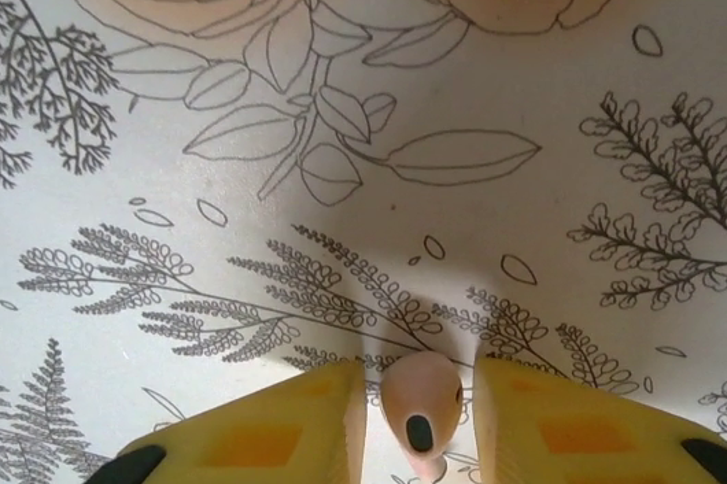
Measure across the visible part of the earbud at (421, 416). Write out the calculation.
True span ≈ 1.3 cm
Endpoints: (384, 416), (460, 416)
Span in the image = 460 − 384 = 76 px
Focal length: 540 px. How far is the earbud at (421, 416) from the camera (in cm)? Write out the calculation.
Depth = focal length × true span ÷ span in the image = 540 × 1.3 ÷ 76 = 9.2 cm
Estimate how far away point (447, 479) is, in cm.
10.7
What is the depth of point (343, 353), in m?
0.09
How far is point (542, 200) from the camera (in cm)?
7.6
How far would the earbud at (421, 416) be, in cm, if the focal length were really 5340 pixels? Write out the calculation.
Depth = focal length × true span ÷ span in the image = 5340 × 1.3 ÷ 76 = 91.3 cm
